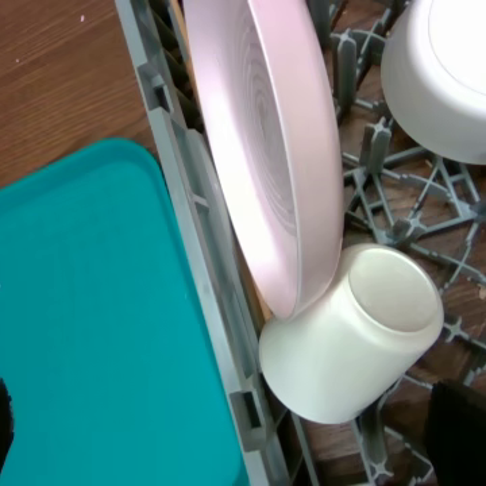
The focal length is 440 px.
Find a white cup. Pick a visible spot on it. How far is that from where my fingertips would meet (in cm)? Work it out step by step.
Where the fingertips would meet: pixel (216, 402), depth ≈ 9.5 cm
White cup: pixel (339, 351), depth ≈ 19.5 cm
Forward = object depth - fingertip depth = 19.5 - 9.5 = 10.0 cm
Right of the fingertips ≈ 5.5 cm
Down from the fingertips ≈ 1.4 cm
Total distance = √(forward² + right² + down²) = √(10.0² + 5.5² + 1.4²) = 11.5 cm
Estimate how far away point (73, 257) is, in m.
0.370
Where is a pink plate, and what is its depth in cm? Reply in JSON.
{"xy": [262, 132], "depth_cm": 24.2}
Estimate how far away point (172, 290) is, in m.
0.342
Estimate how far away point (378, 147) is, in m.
0.236
